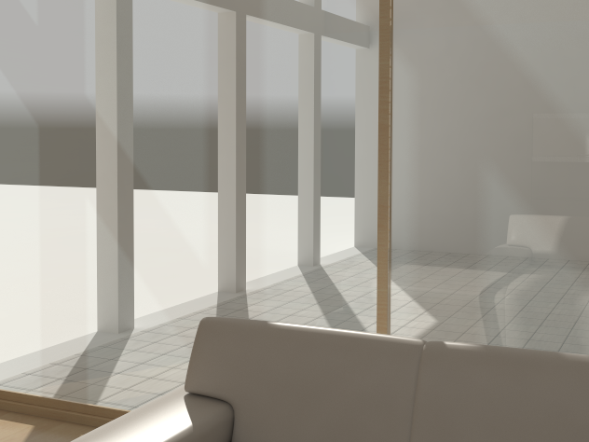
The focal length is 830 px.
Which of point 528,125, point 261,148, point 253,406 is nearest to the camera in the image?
point 253,406

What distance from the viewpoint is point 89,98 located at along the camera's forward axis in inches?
170

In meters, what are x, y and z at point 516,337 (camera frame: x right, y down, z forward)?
(0.92, 0.48, 3.43)

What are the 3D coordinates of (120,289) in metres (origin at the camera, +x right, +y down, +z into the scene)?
(-0.89, 0.35, 4.33)

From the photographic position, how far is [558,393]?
8.34ft

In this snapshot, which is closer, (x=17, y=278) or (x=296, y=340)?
(x=296, y=340)

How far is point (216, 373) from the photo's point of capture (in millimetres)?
3038

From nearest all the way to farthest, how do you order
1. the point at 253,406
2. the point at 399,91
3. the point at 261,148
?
the point at 253,406 < the point at 399,91 < the point at 261,148

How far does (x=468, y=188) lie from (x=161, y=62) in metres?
1.66

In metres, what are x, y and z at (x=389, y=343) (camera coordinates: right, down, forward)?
(0.32, 0.42, 2.83)

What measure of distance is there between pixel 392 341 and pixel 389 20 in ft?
4.81

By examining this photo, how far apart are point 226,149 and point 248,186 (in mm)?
215

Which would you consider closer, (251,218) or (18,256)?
(251,218)

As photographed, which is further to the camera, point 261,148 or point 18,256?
point 18,256

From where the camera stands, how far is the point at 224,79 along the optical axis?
3.95m

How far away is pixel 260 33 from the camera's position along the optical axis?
3.84m

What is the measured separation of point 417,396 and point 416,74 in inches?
57.0

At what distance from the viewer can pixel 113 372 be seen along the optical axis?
4399mm

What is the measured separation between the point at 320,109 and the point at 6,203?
1.96 metres

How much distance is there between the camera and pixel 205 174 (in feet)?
13.3

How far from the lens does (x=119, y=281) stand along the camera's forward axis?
433cm

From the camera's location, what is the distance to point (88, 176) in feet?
14.3

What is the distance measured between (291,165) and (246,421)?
1.32 metres
